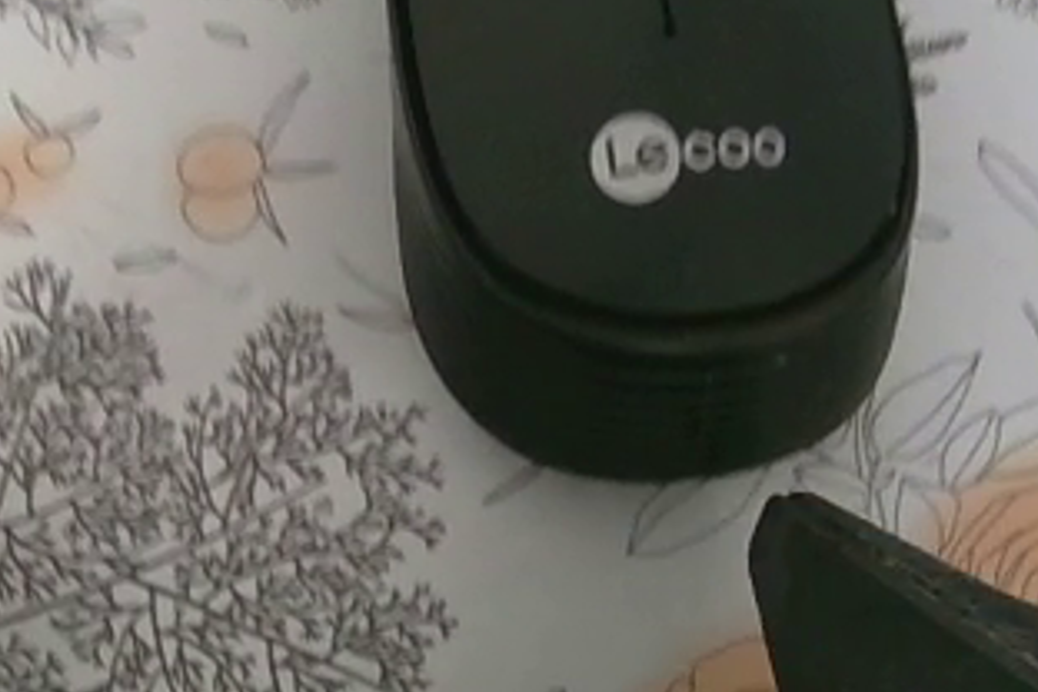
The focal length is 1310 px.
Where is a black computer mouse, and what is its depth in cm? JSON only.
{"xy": [650, 94], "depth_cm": 14.0}
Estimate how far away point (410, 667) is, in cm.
15.7
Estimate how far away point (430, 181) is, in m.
0.14
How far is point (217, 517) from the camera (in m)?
0.16
